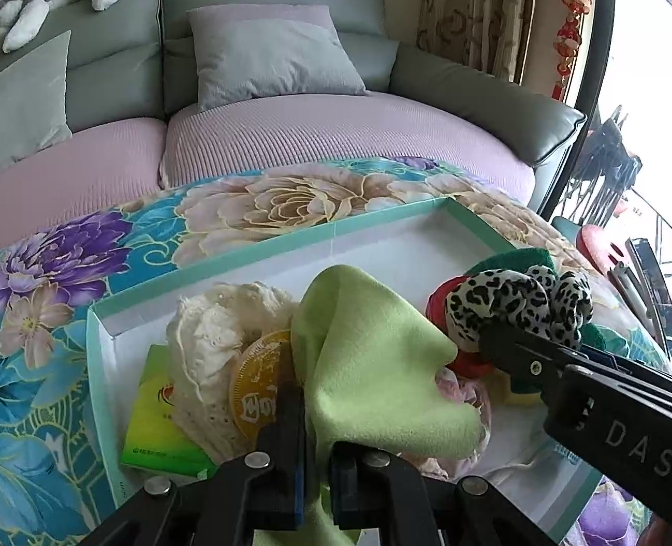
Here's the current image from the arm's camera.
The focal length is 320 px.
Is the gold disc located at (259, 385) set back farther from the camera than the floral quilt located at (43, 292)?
No.

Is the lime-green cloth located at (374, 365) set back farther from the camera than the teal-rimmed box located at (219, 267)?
No.

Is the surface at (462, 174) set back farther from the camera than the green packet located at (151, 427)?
Yes.

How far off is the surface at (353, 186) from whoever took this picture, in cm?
32.8 cm.

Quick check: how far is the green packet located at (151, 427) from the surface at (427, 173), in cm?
38.6 cm.

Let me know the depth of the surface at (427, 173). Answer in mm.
379 mm.

